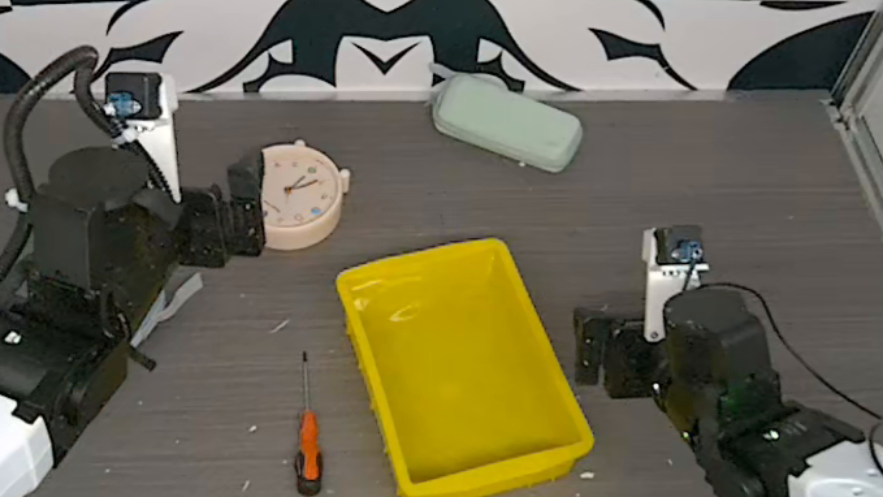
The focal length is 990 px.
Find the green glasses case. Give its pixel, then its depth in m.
(479, 112), 1.193 m
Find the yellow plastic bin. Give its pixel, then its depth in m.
(472, 396), 0.987 m
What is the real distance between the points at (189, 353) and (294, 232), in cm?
17.2
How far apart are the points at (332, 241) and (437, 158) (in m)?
0.176
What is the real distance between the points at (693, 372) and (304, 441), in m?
0.390
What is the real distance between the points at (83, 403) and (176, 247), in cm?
14.4
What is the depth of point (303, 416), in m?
0.954
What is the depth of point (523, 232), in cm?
113.8
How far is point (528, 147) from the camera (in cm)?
114.4
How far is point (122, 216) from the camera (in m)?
0.564
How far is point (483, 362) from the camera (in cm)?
100.0
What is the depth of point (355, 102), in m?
1.271
